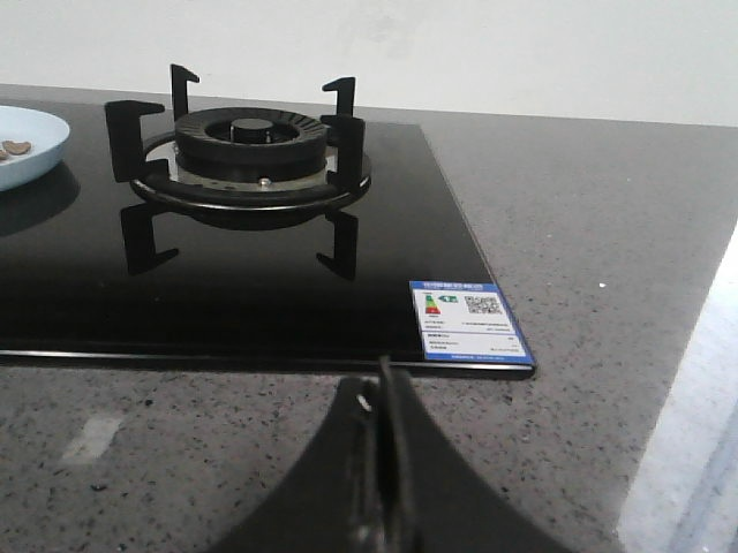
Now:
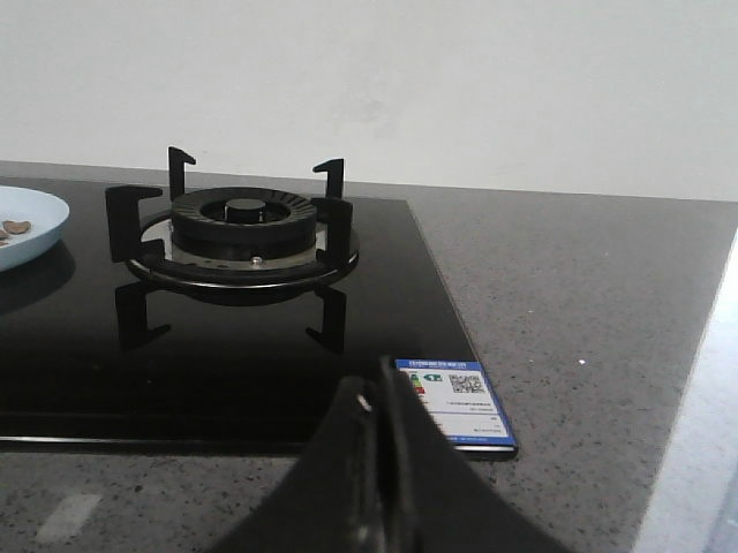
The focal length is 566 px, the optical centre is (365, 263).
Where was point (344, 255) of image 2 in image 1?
[355, 176]
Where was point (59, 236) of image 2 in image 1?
[60, 157]
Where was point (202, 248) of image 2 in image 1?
[208, 169]
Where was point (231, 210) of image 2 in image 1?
[237, 130]
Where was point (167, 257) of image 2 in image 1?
[173, 178]
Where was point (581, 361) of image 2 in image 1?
[601, 284]
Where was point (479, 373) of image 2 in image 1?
[495, 295]
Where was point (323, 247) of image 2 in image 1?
[333, 168]
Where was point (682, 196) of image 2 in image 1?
[708, 122]
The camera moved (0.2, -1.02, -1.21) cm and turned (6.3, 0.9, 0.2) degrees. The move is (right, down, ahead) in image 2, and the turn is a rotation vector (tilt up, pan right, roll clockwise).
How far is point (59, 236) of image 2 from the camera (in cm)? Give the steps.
Same point in image 1: (60, 157)
Lens distortion: small
With the camera's turn undone = (60, 157) rotated by (-6.3, -0.9, -0.2) degrees = (53, 221)
Shift in y = 221 - 236 = -15 px
Pixels from centre = 221 - 263 = -42 px
Depth = (focal length * move down - pixels from centre * move ahead) / shift = (566 * (-1.02) - (-42) * (-1.21)) / (-15) = (-577.32 - 50.82) / (-15) = -628.14 / (-15) = 41.9 cm
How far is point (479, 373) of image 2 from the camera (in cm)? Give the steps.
Same point in image 1: (495, 295)
Lens distortion: small
With the camera's turn undone = (495, 295) rotated by (-6.3, -0.9, -0.2) degrees = (487, 357)
Shift in y = 357 - 373 = -16 px
Pixels from centre = 357 - 263 = 94 px
Depth = (focal length * move down - pixels from centre * move ahead) / shift = (566 * (-1.02) - 94 * (-1.21)) / (-16) = (-577.32 - (-113.74)) / (-16) = -463.58 / (-16) = 29.0 cm
